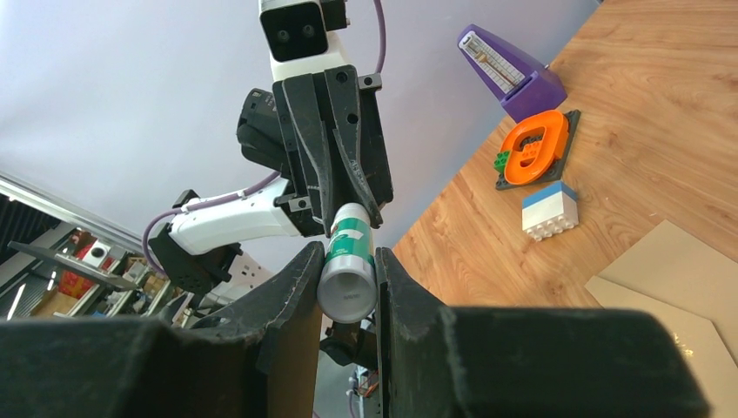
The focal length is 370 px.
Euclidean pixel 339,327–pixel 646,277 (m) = 0.435
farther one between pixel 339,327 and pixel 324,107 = pixel 339,327
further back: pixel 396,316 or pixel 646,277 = pixel 646,277
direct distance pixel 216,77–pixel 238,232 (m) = 0.429
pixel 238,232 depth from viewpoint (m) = 0.457
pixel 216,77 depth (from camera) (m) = 0.740
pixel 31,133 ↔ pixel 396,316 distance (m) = 0.992
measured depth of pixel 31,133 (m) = 0.763
